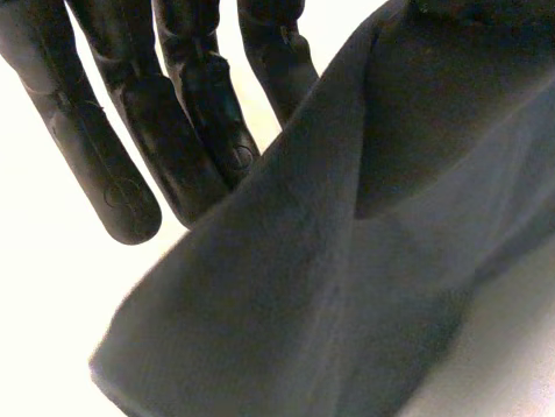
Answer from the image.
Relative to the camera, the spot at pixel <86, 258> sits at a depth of 21.5 inches.
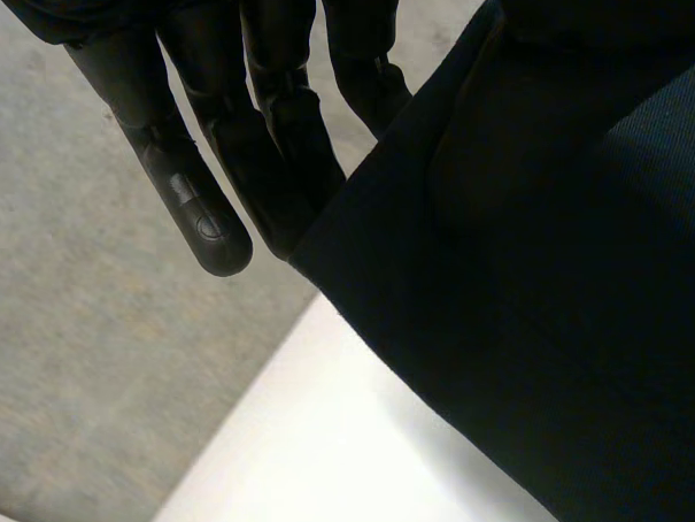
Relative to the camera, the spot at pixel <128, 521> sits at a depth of 21.7 inches.
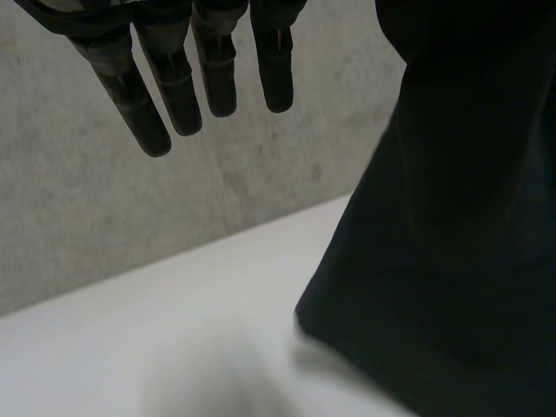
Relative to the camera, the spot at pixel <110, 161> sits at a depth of 23.1 inches.
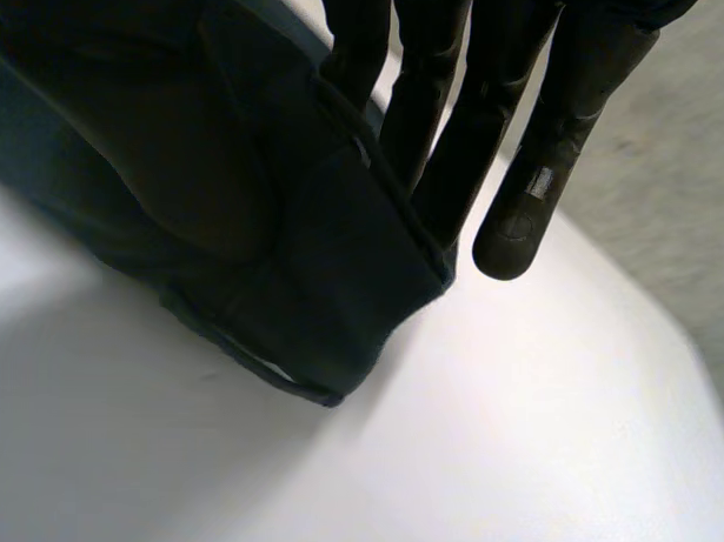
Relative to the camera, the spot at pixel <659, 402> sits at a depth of 14.6 inches.
